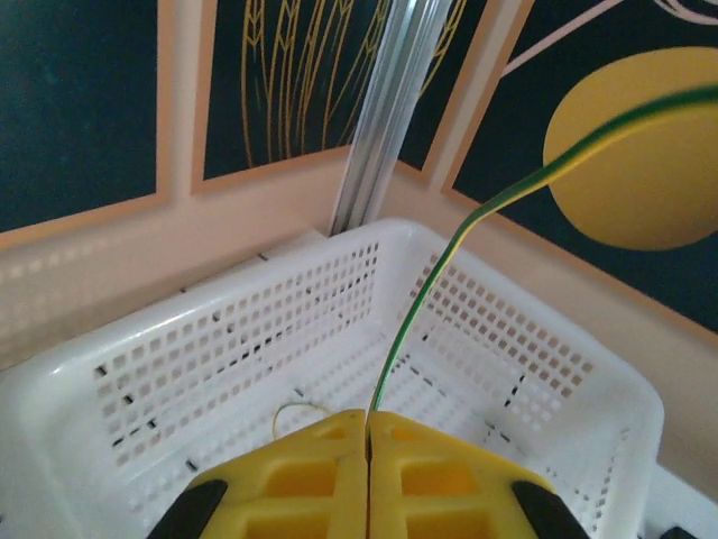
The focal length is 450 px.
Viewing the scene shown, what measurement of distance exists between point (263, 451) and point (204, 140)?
12.60 inches

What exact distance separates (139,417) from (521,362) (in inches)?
11.69

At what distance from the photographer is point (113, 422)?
10.00 inches

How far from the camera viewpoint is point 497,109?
45.3cm

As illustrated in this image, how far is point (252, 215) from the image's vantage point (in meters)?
0.446

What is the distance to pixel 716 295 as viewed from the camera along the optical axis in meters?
0.400

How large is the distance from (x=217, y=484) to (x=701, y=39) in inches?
18.05

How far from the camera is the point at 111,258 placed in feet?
1.100

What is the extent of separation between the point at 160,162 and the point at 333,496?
31.9 cm

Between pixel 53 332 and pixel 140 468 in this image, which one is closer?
pixel 140 468

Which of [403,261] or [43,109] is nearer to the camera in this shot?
[43,109]

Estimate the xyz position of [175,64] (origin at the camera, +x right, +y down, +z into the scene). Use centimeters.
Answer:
(-12.0, -13.7, 29.1)

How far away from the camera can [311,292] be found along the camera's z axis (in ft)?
1.172

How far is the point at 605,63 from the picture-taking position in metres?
0.387

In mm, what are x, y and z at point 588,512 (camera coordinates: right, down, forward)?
(136, 141, 257)

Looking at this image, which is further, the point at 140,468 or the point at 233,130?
the point at 233,130

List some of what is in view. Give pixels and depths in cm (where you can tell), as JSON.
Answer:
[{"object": "white basket", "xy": [226, 338], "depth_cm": 30.4}, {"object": "thin green-and-yellow cable", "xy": [417, 302]}]

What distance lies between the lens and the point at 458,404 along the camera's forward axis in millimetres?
399
